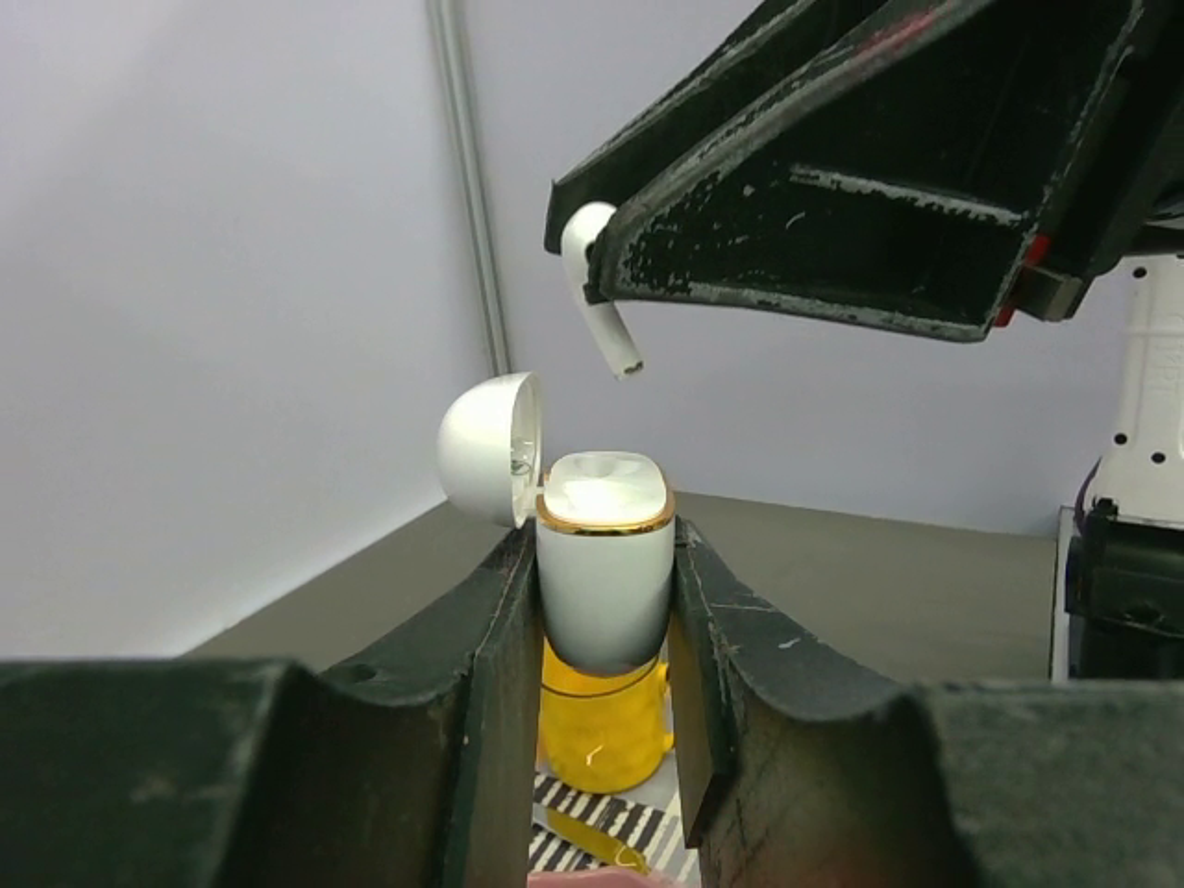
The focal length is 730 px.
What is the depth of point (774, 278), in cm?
13.3
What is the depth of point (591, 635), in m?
0.12
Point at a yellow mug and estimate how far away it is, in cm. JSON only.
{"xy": [605, 739], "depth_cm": 45.2}
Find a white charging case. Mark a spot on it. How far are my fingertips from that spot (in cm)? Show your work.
Where the fingertips would meet: pixel (606, 538), depth: about 14.9 cm
White charging case: pixel (602, 507), depth: about 11.9 cm
Forward = object depth - fingertip depth = 11.9 - 14.9 = -3.0 cm
Right of the fingertips: about -0.1 cm
Down from the fingertips: about -0.9 cm
Total distance = sqrt(forward^2 + right^2 + down^2) = sqrt((-3.0)^2 + (-0.1)^2 + (-0.9)^2) = 3.1 cm
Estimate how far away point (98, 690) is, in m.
0.03
